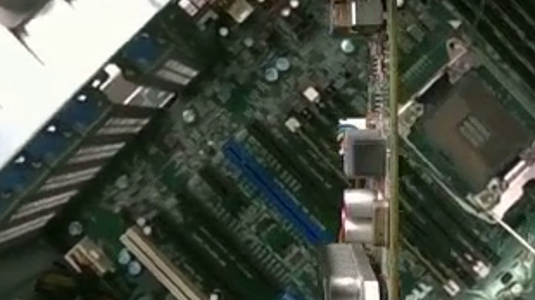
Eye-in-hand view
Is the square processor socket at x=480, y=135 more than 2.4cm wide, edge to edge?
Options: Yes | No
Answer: Yes
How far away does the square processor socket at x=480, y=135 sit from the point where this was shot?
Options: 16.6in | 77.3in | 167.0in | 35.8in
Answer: 16.6in
